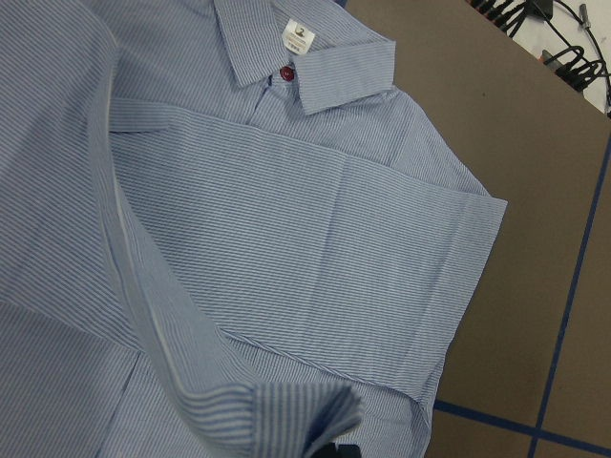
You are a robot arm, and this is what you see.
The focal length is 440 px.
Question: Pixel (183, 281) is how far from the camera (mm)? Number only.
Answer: 331

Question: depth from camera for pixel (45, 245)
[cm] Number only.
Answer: 29.3

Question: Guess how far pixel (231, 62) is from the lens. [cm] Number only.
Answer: 34.8

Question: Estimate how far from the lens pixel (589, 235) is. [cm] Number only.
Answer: 54.7

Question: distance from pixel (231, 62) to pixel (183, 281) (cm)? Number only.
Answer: 17.3

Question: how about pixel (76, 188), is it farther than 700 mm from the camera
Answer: nope

